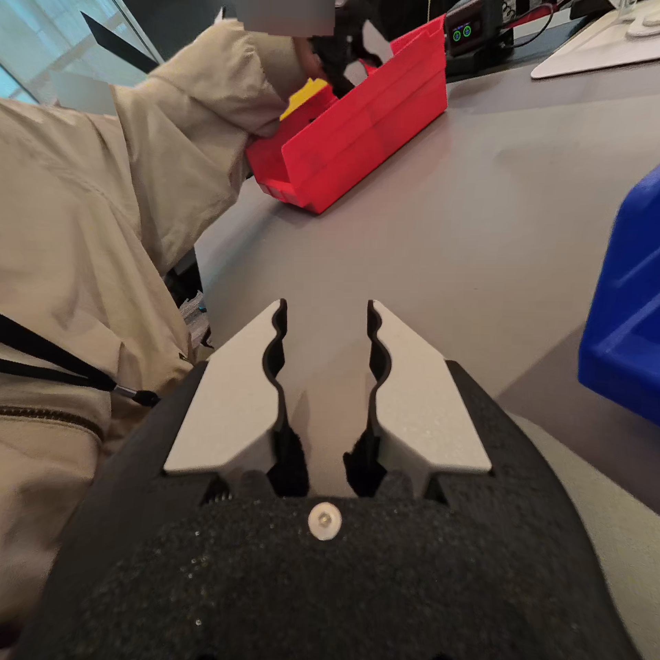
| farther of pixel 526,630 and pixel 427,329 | Pixel 427,329. |
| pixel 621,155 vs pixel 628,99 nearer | Pixel 621,155. |
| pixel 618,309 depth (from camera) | 3.7 inches. |
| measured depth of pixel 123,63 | 138.8 inches. |
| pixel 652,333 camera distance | 4.3 inches. |
